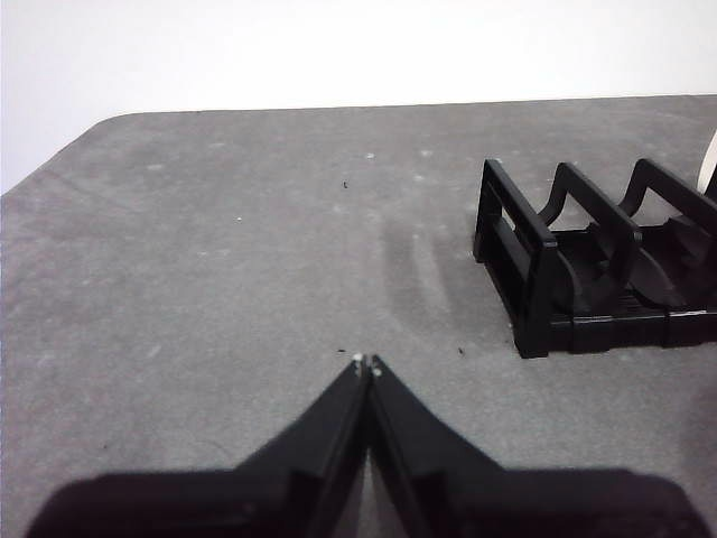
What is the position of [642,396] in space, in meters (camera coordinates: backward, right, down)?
(-0.274, 0.147, 0.068)

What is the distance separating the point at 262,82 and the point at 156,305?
47.4 cm

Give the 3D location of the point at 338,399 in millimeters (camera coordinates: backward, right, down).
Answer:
(-103, -6, 26)

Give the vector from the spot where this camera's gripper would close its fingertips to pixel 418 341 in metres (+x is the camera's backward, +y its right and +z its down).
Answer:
(-0.181, 0.032, 0.017)

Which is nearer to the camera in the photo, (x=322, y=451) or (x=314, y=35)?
(x=322, y=451)

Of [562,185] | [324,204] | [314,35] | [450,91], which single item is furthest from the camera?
[450,91]

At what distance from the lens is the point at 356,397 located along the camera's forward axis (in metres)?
0.105

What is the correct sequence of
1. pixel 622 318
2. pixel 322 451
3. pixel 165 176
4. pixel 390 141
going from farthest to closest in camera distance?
pixel 390 141 > pixel 165 176 > pixel 622 318 > pixel 322 451

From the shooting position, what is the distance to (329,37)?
696 millimetres

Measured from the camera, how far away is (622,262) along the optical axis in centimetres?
28.3

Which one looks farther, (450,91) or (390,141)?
(450,91)

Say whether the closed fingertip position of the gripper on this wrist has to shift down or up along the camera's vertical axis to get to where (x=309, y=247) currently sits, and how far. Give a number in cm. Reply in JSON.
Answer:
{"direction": "up", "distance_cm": 4.5}

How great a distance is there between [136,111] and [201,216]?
0.375 meters

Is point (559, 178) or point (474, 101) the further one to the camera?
point (474, 101)

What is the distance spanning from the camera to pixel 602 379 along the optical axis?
28.5cm

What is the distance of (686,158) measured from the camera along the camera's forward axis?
55.4 cm

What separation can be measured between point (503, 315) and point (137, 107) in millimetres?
627

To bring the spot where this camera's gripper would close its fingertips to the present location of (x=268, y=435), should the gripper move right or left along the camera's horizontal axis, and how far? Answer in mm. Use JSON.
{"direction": "left", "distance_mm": 49}

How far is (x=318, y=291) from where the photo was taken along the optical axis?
0.356m

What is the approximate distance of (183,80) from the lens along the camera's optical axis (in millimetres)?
711

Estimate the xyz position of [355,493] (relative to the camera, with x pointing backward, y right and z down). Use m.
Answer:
(-0.104, -0.002, 0.046)

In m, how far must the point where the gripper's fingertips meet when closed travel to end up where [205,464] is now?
0.149

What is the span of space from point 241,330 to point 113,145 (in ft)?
1.368

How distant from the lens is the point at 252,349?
0.309m

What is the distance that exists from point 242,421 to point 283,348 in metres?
0.057

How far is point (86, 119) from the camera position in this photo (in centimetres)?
72.5

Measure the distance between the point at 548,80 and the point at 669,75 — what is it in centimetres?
18.0
